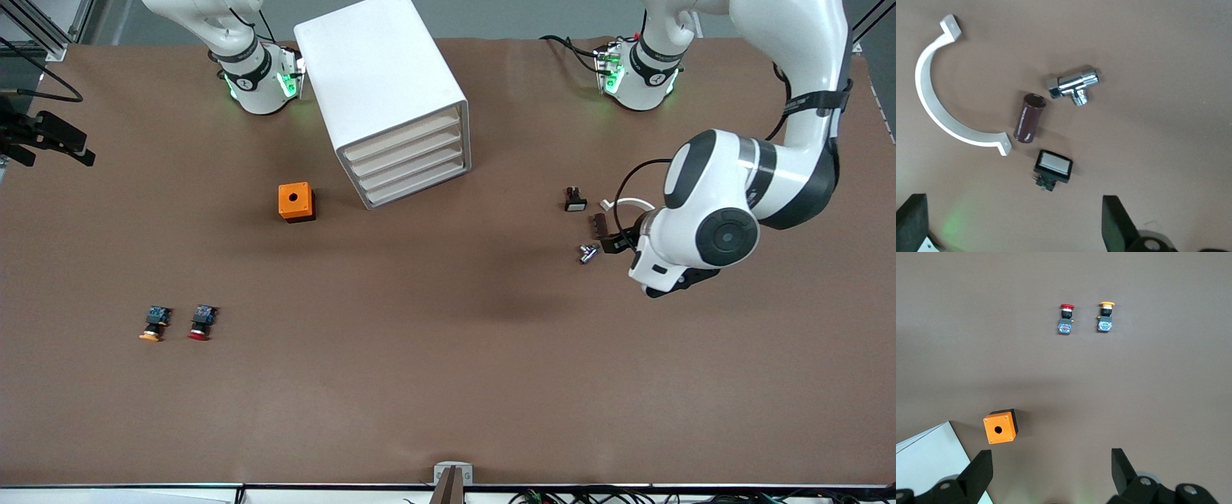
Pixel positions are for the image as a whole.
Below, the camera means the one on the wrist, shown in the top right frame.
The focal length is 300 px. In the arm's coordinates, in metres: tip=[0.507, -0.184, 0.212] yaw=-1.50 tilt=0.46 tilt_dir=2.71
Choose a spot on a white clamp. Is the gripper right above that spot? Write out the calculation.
White clamp: at (933, 98)
Where the gripper would land: (1065, 66)
Offset right in the image ≈ -0.184 m
Offset up in the image ≈ -0.058 m
Image right, in the arm's axes = (cos(yaw), sin(yaw)) = (cos(-1.50), sin(-1.50)) = (0.071, -0.997)
Image up, in the arm's axes = (-sin(yaw), cos(yaw)) = (0.997, 0.071)
Move = offset right × image right + offset up × image up = -0.184 × (0.071, -0.997) + (-0.058) × (0.997, 0.071) = (-0.071, 0.179) m
Goal = tip + move = (0.507, -0.184) + (-0.071, 0.179) = (0.436, -0.005) m
Distance to move = √((-0.071)² + 0.179²) = 0.193 m
Lined up (within 0.02 m)? 0.193 ≥ 0.02, so no
